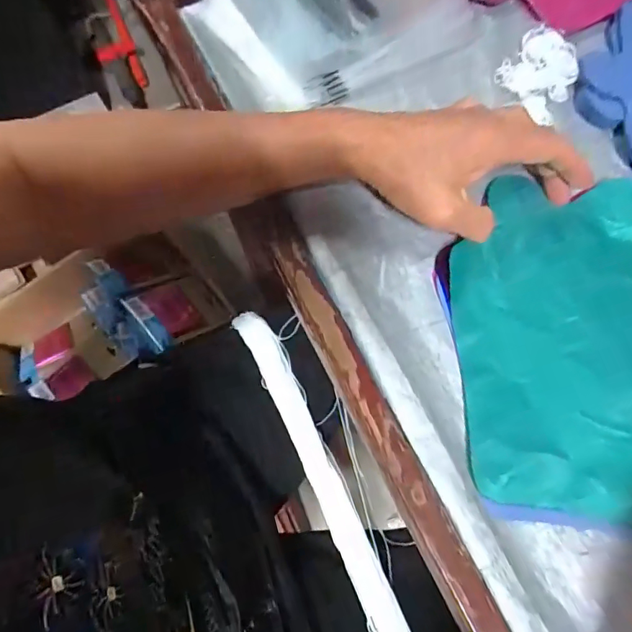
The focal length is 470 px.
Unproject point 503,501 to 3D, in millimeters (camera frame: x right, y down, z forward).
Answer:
(112, 111, 279)

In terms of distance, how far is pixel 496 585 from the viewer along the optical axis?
25.9 centimetres

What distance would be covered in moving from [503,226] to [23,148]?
12.14 inches

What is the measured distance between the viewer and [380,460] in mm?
277

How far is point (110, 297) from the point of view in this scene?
77.8 cm

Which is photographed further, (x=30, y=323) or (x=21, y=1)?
(x=21, y=1)

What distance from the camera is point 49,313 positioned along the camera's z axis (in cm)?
83.2

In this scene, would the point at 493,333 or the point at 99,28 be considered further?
the point at 99,28

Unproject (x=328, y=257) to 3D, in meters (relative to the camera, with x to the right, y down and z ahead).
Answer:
(0.009, -0.039, 0.318)

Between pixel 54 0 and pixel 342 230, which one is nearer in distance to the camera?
pixel 342 230

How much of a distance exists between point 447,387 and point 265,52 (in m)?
0.320

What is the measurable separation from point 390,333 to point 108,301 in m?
0.615

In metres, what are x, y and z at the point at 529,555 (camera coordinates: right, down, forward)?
(0.125, 0.140, 0.273)

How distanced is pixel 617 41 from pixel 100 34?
42.26 inches

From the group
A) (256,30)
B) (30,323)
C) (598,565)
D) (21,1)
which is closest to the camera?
(598,565)

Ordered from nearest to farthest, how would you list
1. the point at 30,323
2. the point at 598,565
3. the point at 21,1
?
the point at 598,565, the point at 30,323, the point at 21,1

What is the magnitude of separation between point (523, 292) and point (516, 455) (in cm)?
11.0

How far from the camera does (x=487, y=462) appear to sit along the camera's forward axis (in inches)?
11.35

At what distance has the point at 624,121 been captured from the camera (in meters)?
0.357

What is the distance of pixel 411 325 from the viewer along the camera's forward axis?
315 mm

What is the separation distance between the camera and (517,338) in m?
0.317

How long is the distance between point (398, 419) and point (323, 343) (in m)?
0.066

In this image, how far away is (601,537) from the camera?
0.277 metres
